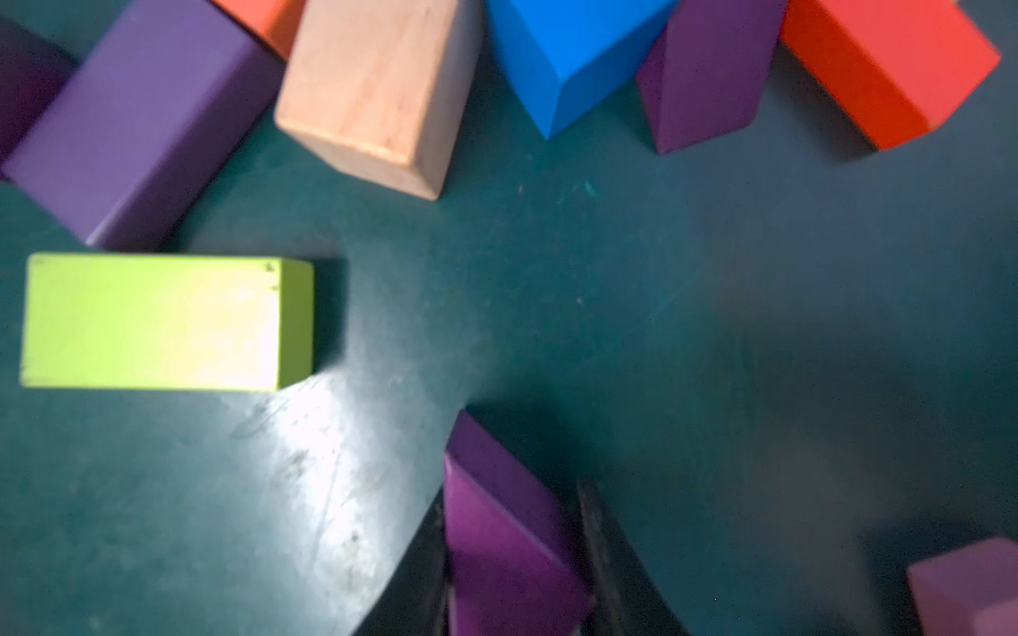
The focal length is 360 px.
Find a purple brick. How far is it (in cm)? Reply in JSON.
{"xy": [701, 76], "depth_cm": 8.6}
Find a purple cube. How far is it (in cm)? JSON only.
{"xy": [118, 157], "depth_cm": 8.6}
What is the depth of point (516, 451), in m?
0.099
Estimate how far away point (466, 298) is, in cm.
10.0
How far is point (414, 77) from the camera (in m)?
0.072
